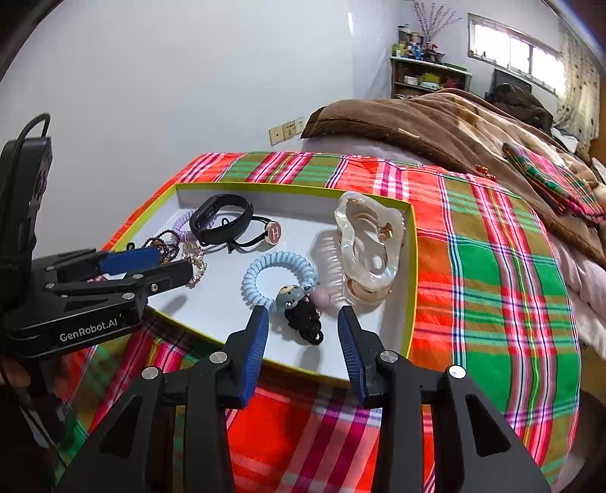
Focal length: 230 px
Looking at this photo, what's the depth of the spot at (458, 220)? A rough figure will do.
roughly 21 centimetres
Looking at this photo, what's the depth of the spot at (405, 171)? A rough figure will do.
roughly 28 centimetres
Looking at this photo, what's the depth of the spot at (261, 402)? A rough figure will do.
roughly 12 centimetres
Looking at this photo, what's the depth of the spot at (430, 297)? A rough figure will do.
roughly 16 centimetres
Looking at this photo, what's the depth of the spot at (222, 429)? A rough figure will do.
roughly 5 centimetres
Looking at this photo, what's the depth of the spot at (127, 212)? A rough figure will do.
roughly 69 centimetres
